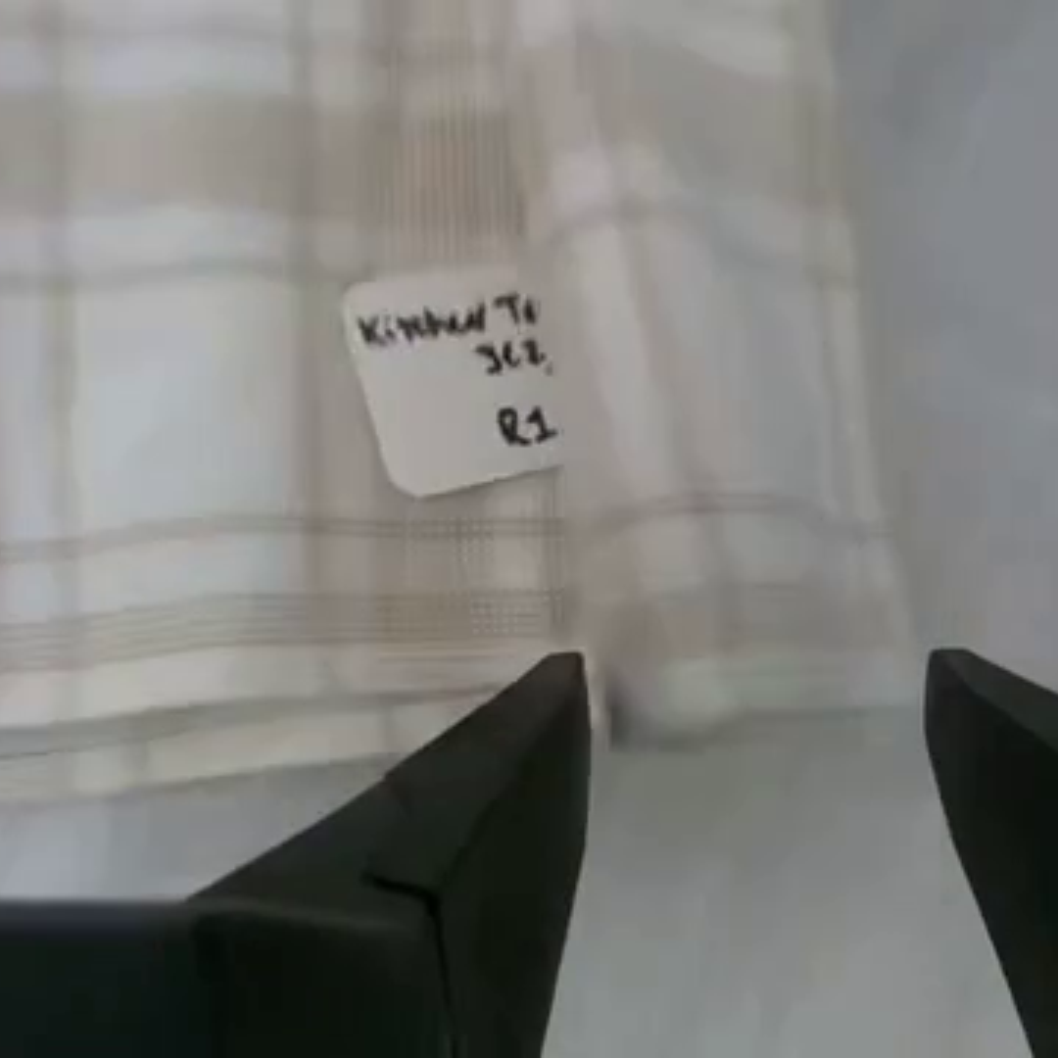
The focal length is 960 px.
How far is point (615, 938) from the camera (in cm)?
15.5
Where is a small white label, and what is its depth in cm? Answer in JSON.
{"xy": [456, 383], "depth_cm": 15.6}
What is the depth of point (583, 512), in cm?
15.4
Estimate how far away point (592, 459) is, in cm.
15.0
